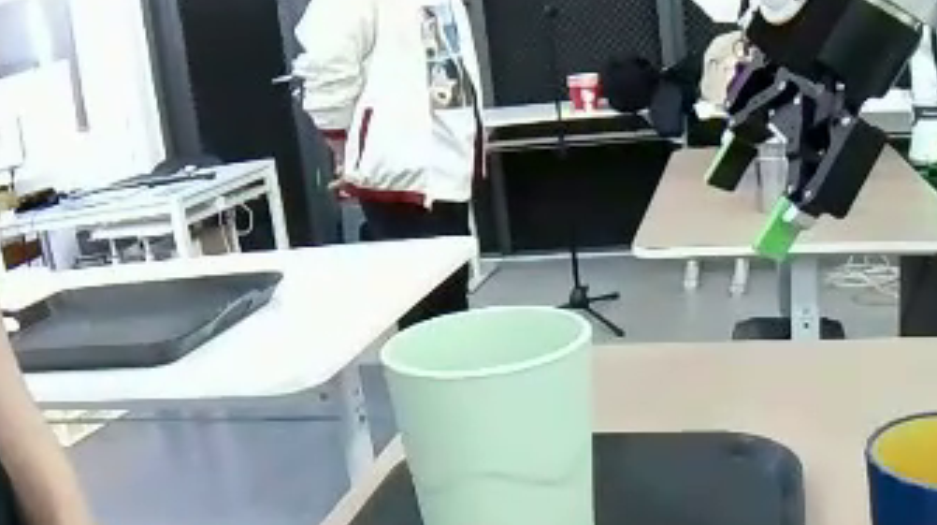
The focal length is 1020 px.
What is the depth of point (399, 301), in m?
1.15
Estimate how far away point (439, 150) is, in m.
2.14
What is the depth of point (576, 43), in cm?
458.5
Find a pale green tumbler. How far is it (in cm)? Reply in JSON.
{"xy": [495, 380], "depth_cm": 38.0}
